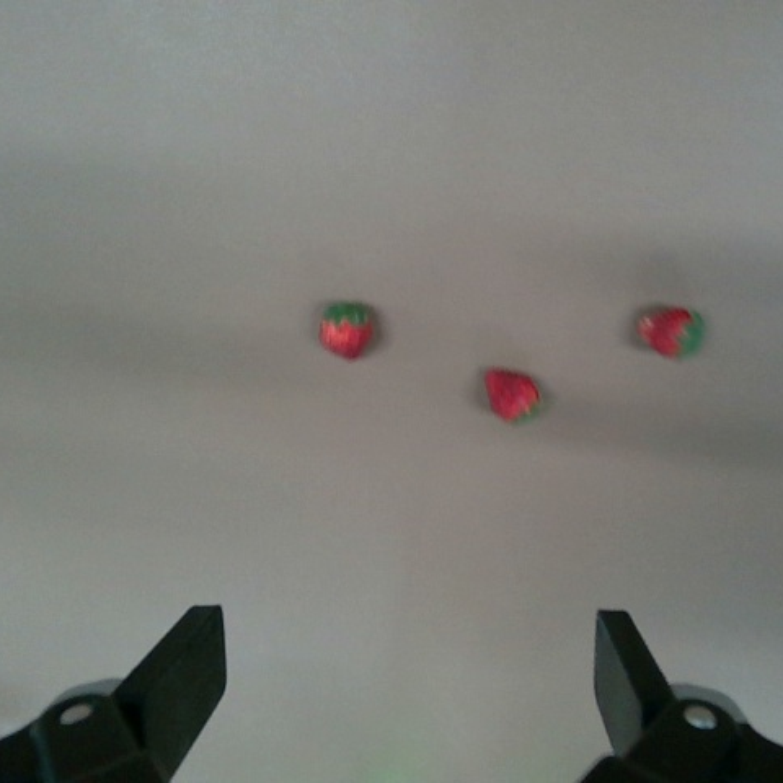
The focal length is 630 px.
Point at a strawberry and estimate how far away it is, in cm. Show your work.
Position in the image: (513, 392)
Endpoints: (488, 395), (540, 395)
Apparent span = 540 - 488 = 52 px
Real span ≈ 3.3 cm
Depth = focal length · real span / apparent span = 630 · 3.3 / 52 = 40.0 cm
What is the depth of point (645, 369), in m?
0.402
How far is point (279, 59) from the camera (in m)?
0.344
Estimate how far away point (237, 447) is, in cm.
44.3
